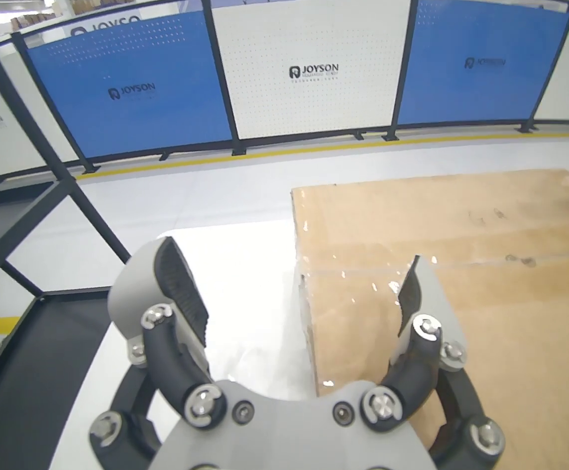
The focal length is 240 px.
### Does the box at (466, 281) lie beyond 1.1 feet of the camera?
No

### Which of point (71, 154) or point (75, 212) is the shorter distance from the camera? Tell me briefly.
Should be point (75, 212).

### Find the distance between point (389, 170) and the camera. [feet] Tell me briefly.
Roughly 6.6 feet.

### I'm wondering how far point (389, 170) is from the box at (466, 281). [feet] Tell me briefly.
6.9 feet or so.

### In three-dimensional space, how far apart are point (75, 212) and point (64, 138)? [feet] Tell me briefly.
Just about 3.2 feet.

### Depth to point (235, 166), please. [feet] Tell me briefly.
Approximately 7.6 feet.

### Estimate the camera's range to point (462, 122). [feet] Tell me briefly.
Roughly 7.7 feet.

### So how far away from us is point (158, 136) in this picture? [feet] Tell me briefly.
Maybe 7.8 feet.

